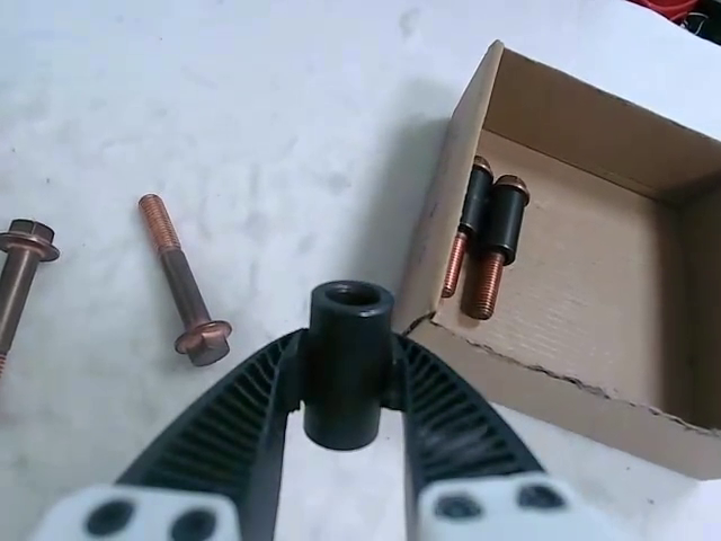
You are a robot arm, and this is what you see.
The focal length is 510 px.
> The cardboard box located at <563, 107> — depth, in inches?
10.2 inches
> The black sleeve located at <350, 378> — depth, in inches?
4.6 inches
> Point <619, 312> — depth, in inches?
10.1 inches
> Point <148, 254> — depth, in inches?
8.3 inches
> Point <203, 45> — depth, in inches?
10.9 inches
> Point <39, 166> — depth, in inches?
8.6 inches
